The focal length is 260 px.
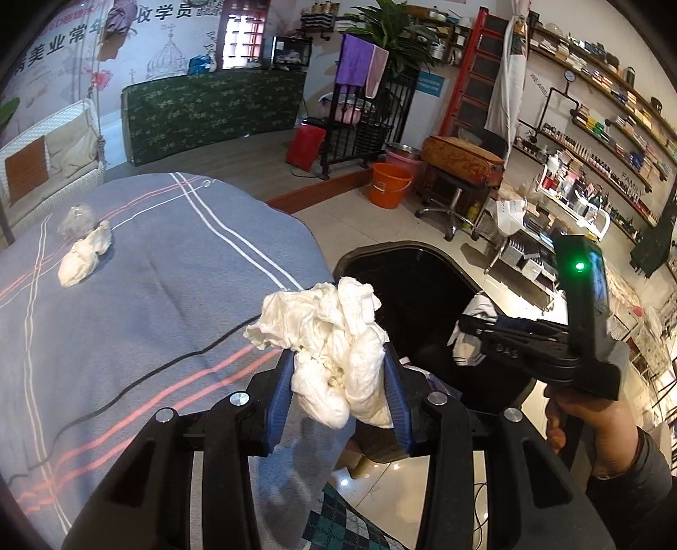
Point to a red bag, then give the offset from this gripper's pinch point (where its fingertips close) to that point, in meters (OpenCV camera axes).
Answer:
[307,144], offset (-0.222, -0.982, 1.435)

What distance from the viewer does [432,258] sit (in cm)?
40.0

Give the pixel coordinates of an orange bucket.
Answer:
(389,186)

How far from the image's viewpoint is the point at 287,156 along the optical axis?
5.583 ft

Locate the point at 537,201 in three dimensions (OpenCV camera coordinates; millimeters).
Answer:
(1519, -644, 1497)

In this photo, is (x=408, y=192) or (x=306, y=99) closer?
(x=408, y=192)

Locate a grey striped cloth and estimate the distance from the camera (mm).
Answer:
(148, 296), 194 mm

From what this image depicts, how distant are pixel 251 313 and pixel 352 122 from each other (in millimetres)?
1692

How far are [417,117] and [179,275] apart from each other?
2.36 m

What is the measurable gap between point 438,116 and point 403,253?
206.2cm

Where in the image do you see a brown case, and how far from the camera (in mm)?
(461, 161), 1297 mm

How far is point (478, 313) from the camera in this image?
0.24m

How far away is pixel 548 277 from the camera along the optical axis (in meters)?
1.14

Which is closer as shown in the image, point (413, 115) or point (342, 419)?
point (342, 419)

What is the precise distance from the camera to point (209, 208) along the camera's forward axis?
0.31 metres

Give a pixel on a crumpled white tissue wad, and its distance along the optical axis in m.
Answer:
(334, 339), 0.110 m

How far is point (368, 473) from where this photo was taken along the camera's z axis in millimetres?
616

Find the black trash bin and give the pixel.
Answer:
[423, 262]

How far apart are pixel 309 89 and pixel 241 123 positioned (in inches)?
35.33

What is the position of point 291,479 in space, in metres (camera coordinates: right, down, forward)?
(-0.031, 0.122, 0.127)

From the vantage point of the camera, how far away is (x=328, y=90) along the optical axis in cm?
215.9

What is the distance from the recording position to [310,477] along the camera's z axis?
134 millimetres

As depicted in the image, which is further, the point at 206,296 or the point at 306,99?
the point at 306,99
